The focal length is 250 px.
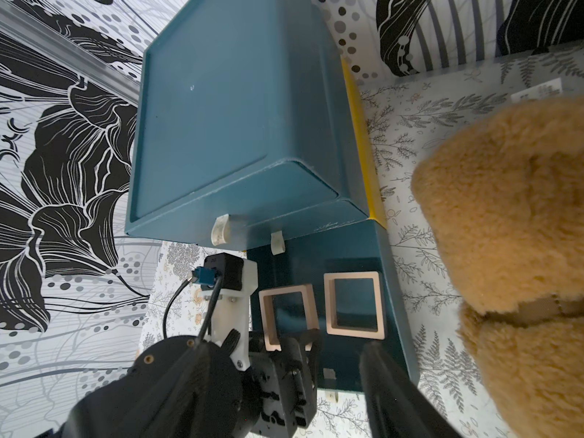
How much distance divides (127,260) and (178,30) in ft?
1.77

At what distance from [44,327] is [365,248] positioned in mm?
651

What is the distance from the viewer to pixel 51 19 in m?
0.40

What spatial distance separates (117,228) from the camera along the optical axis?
0.57m

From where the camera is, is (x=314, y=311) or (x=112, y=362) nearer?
(x=314, y=311)

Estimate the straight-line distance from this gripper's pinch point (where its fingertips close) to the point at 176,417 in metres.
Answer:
0.04

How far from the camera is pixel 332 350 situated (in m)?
0.32

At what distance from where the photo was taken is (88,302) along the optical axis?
544 mm

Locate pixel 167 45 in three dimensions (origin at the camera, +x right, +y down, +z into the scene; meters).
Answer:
(-0.131, -0.169, 0.251)

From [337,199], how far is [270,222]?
0.07 m

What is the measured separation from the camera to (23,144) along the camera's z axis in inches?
17.02

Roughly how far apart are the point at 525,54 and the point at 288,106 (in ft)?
1.02

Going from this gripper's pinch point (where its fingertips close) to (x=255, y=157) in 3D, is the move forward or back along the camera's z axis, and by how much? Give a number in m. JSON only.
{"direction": "forward", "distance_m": 0.051}

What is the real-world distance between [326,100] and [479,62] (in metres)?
0.23

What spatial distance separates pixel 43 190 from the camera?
46.1 centimetres

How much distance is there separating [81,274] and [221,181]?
57.4 cm

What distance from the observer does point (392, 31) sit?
1.000ft

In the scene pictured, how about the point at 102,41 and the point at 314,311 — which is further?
the point at 102,41

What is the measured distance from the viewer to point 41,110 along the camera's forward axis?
1.464ft

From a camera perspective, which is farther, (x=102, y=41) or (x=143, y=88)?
(x=102, y=41)

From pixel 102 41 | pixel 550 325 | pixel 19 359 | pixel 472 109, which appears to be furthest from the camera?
pixel 19 359

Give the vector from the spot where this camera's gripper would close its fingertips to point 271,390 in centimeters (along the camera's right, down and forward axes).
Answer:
(-1.5, 8.3, 11.0)

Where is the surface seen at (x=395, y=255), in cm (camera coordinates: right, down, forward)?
(12.6, 4.2, 30.5)

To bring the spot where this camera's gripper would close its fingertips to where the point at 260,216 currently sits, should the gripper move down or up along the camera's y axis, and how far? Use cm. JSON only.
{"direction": "up", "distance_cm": 5.3}

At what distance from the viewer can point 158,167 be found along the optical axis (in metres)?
0.21

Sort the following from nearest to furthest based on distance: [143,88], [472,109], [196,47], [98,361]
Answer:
[196,47]
[143,88]
[472,109]
[98,361]

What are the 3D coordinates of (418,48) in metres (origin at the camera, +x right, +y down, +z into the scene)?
(0.161, -0.202, 0.317)
